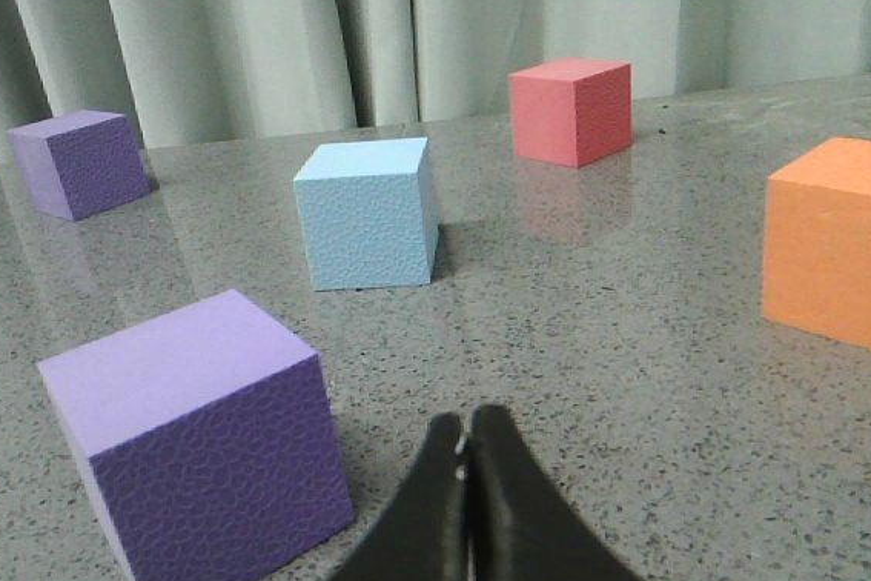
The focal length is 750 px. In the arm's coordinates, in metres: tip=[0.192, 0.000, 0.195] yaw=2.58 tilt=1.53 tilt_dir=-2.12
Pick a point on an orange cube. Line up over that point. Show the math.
Orange cube: at (859, 243)
Going straight down, the gripper lands: below the picture
Offset right in the picture ≈ 0.132 m
Offset up in the picture ≈ 0.160 m
Picture right, in the arm's axes = (cos(yaw), sin(yaw)) = (cos(2.58), sin(2.58)) = (-0.846, 0.533)
Picture up, in the arm's axes = (-sin(yaw), cos(yaw)) = (-0.533, -0.846)
Move = offset right * picture right + offset up * picture up = 0.132 * (-0.846, 0.533) + 0.160 * (-0.533, -0.846) = (-0.197, -0.065) m
Goal = tip + move = (0.192, 0.000) + (-0.197, -0.065) = (-0.005, -0.065) m
Length of the move = sqrt((-0.197)^2 + (-0.065)^2) = 0.207 m
Lined up already (within 0.02 m)? 0.207 >= 0.02, so no
